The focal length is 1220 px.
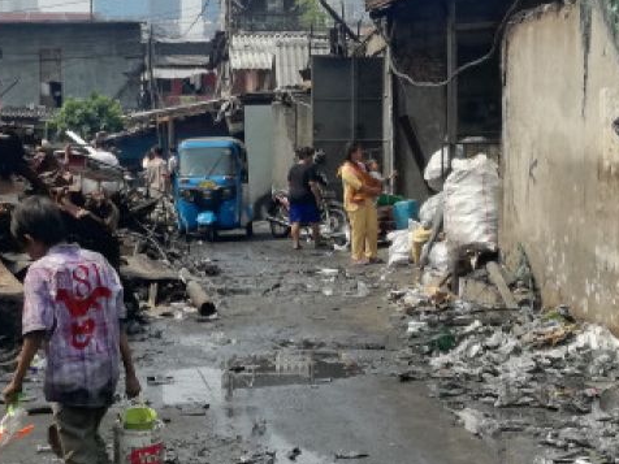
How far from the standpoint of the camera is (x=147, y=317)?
13.0 metres

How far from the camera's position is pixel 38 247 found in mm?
5460

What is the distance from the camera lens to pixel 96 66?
52.0 metres

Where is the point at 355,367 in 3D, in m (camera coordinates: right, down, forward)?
(0.38, 1.12, 10.23)

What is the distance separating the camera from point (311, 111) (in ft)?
84.3

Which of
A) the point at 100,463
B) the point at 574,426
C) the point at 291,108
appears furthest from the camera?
the point at 291,108

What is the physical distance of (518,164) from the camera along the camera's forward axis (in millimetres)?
13246

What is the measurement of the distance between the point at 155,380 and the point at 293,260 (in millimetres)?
9742

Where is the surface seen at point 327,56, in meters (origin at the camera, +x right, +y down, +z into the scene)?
(0.35, -3.59, 24.88)

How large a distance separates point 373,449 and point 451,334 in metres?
3.91

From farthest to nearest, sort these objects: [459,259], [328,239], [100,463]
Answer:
[328,239]
[459,259]
[100,463]

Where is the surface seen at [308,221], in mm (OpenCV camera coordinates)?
(-22, -187, 21527)

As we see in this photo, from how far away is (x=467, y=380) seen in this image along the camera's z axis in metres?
9.47

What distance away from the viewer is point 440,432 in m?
7.87

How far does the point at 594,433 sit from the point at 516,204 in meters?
6.04

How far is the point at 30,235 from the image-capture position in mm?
5386

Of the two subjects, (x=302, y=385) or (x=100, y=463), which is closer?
(x=100, y=463)

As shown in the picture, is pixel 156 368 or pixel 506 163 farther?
pixel 506 163

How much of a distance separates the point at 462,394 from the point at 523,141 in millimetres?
4714

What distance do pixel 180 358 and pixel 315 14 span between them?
42.7 m

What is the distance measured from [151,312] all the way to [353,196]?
562 cm

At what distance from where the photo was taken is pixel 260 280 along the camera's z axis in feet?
55.0

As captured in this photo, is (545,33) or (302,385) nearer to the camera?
(302,385)
